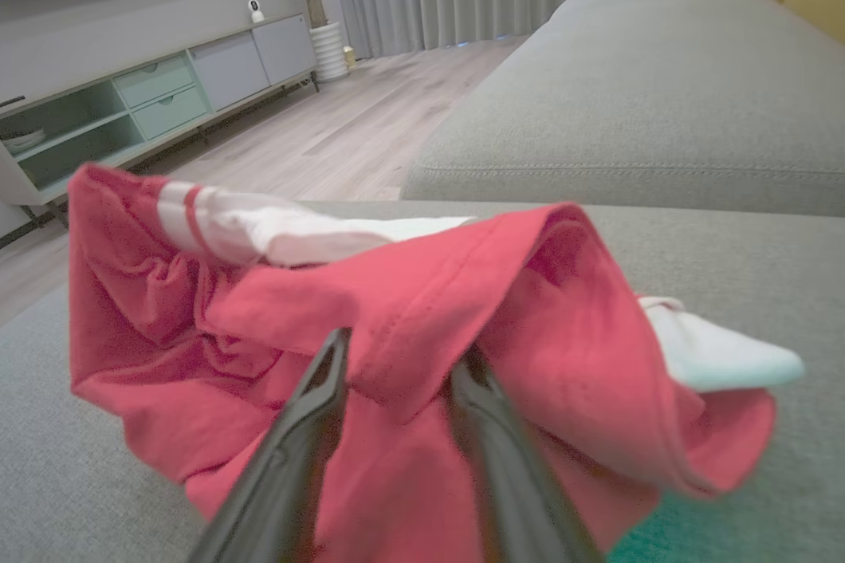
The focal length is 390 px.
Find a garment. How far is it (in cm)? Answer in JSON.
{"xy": [199, 328], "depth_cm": 16.6}
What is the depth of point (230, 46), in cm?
217.8
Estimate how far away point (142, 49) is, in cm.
210.4
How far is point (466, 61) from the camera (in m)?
2.600
